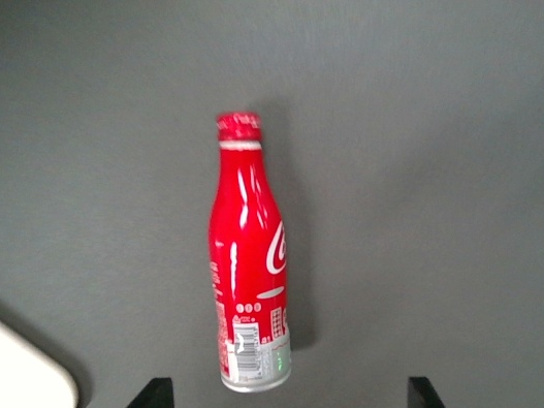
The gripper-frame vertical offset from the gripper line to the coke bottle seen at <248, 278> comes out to 2.3 centimeters up.
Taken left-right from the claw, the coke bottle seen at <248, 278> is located 3.0 centimeters to the left.
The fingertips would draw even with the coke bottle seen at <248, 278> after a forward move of 9.7 centimeters.
